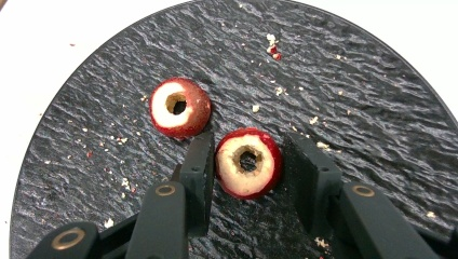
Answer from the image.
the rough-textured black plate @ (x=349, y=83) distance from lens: 10.6 cm
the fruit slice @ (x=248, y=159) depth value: 9.3 cm
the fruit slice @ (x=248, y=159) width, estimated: 2.4 cm
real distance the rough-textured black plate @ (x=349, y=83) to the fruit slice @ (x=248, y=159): 5.9 cm
